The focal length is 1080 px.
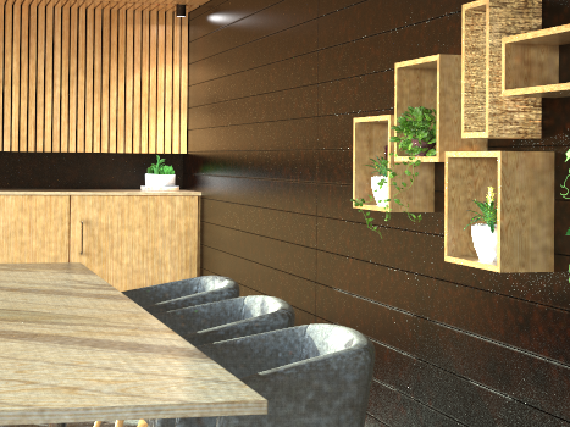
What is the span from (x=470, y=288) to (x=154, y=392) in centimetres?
251

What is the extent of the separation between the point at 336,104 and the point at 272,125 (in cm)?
132

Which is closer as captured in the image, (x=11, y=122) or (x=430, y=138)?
(x=430, y=138)

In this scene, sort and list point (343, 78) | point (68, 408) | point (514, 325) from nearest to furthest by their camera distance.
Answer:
point (68, 408) → point (514, 325) → point (343, 78)

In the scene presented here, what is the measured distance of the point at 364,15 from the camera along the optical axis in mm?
6438

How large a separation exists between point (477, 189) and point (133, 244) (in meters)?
5.63

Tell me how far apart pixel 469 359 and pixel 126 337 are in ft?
6.41

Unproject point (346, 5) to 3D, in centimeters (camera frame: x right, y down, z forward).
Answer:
(38, -129, 671)

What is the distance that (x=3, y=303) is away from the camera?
4804mm

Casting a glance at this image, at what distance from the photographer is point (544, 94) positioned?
432 centimetres

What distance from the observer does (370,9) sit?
635cm

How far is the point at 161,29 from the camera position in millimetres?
10688

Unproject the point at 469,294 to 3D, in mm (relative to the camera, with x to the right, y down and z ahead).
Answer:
(864, 378, 5264)

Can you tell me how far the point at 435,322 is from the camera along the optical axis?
18.4 feet

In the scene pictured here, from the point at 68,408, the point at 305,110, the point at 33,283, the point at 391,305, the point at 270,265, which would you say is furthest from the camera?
the point at 270,265

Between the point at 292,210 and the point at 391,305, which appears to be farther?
the point at 292,210

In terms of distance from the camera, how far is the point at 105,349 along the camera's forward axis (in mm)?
3715

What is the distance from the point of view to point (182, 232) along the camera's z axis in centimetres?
1024

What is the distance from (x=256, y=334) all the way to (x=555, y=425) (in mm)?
1270

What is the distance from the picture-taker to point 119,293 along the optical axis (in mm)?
5248

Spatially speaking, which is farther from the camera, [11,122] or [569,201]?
[11,122]

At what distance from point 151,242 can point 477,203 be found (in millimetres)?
5746

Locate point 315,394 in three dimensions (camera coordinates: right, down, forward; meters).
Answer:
(0.10, 0.63, 3.86)
